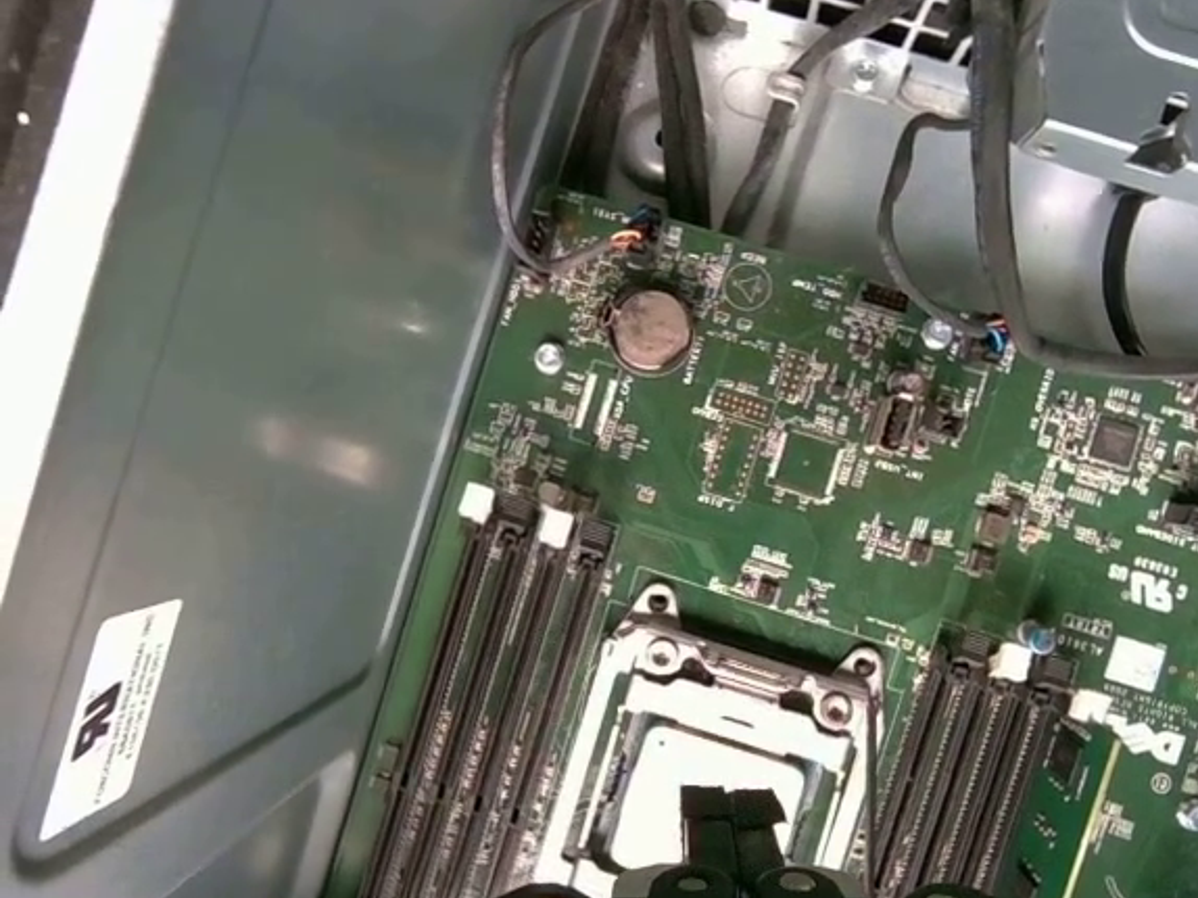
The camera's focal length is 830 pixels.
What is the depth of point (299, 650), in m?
0.165
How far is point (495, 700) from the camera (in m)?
0.218
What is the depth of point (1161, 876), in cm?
21.1
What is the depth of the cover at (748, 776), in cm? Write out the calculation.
Actual span ≈ 7.8 cm
Endpoints: (580, 725), (869, 814)
Apparent span = sqrt((869 - 580)^2 + (814 - 725)^2) = 302 px
Depth = focal length * actual span / apparent span = 830 * 7.8 / 302 = 21.4 cm
